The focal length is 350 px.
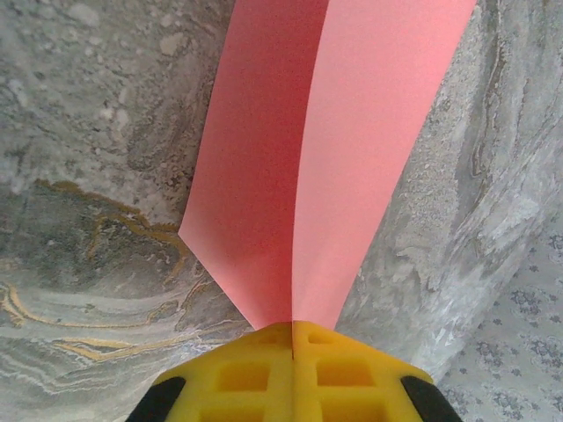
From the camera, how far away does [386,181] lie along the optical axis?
0.152 m

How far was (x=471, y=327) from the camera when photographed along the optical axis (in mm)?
536

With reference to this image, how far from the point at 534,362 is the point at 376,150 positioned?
2.124 feet

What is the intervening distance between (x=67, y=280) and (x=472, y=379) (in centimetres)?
73.6

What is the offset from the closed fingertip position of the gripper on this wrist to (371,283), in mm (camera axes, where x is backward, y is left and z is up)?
(-102, -47, -6)

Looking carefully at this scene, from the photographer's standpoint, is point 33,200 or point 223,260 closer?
point 33,200

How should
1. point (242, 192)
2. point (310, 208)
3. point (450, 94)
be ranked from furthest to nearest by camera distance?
1. point (450, 94)
2. point (310, 208)
3. point (242, 192)

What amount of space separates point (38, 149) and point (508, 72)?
210 mm

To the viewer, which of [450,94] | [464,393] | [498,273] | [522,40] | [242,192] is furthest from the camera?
[464,393]

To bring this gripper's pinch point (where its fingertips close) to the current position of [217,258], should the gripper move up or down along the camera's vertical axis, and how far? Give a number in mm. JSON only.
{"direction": "up", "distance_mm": 22}

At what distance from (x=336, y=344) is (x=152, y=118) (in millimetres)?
63

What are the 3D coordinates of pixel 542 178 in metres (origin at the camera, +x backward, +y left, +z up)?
(-0.355, -0.267, 0.034)

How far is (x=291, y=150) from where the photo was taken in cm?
8.7

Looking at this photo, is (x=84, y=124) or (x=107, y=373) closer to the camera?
(x=84, y=124)

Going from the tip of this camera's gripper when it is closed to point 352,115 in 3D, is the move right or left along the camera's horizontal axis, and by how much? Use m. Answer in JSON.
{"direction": "right", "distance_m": 0.021}

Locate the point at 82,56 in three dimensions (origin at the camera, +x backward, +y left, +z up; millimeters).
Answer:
(-62, 37, 28)

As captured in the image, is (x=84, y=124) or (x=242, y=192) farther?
(x=242, y=192)

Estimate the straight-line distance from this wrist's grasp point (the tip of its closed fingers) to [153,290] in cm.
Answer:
4.1

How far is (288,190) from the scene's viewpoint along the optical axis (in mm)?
90

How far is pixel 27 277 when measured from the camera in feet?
0.241

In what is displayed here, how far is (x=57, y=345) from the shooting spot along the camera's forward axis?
0.086 meters

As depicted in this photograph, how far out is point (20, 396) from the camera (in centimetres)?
8.6

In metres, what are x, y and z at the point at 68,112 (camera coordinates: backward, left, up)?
(-0.064, 0.041, 0.019)

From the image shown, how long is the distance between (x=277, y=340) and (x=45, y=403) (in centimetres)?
6.8

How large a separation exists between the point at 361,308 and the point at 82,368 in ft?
0.488

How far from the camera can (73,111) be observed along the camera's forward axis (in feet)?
0.212

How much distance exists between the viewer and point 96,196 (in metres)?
0.075
